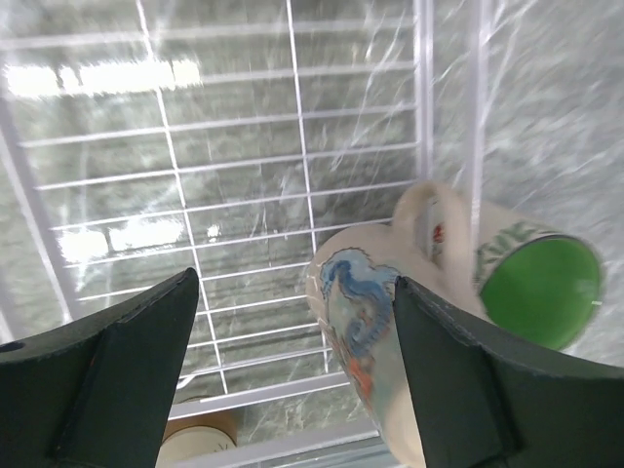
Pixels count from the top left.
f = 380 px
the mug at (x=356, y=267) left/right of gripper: Right
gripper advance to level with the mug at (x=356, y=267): 0.053 m
